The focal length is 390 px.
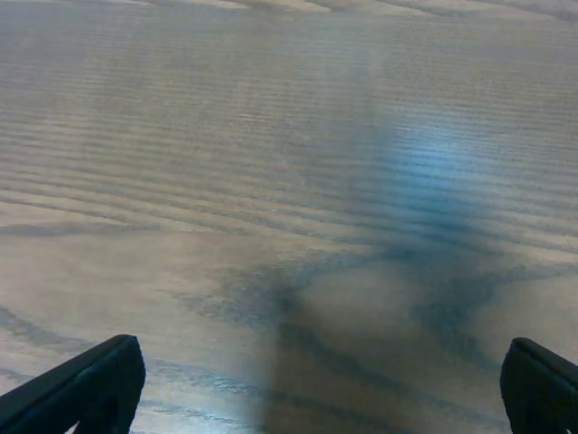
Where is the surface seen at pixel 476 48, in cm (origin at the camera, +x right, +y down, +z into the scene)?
(12.7, -11.4, 25.5)

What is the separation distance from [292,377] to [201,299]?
0.199 ft

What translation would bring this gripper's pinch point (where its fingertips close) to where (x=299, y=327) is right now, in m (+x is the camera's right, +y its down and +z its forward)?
(-0.001, 0.021, 0.098)

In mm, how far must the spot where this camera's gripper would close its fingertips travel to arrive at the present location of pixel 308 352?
98

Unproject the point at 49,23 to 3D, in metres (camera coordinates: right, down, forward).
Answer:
(-0.183, -0.149, 0.313)

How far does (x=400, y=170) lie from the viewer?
22.3cm

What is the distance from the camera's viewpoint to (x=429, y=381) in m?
0.17

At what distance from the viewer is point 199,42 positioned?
286 millimetres

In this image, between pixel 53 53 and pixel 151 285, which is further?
pixel 53 53

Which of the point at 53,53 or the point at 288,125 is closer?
the point at 288,125

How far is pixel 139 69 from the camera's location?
0.921 feet

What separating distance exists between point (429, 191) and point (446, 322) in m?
0.07

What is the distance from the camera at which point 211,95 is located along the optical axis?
0.26 meters

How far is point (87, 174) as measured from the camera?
0.25 m

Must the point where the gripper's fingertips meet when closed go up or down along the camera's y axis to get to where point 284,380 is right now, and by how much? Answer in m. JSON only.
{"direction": "down", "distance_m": 0.043}

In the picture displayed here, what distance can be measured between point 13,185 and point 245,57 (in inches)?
6.58

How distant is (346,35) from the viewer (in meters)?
0.27

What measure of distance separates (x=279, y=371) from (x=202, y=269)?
67 millimetres

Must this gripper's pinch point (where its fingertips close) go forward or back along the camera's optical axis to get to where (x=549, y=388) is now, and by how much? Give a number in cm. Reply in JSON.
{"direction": "back", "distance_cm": 2.3}

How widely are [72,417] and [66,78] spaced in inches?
10.78

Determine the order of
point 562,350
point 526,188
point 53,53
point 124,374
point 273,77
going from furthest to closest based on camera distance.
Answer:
point 53,53, point 273,77, point 526,188, point 562,350, point 124,374

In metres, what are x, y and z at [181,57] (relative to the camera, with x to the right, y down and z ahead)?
(-0.075, -0.113, 0.281)

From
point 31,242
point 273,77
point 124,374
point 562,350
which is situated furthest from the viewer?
point 273,77

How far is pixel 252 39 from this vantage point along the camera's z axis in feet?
0.92

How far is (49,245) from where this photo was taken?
0.753ft

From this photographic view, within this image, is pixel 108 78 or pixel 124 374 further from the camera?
pixel 108 78

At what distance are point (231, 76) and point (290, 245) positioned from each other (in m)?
0.13
